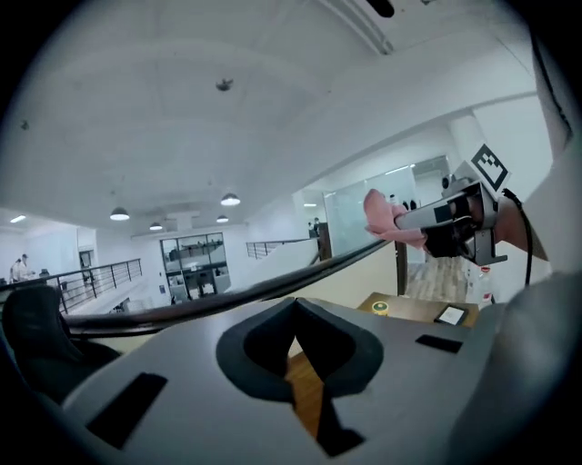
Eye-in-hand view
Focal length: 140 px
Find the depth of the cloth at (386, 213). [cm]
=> Approximately 17.6 centimeters
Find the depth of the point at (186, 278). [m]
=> Approximately 5.151 meters
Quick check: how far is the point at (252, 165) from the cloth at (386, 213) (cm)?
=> Approximately 428.3 centimeters
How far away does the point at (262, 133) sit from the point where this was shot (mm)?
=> Approximately 2700 millimeters
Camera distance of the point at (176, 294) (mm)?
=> Approximately 4744 millimeters
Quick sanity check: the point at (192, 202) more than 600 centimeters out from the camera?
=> No
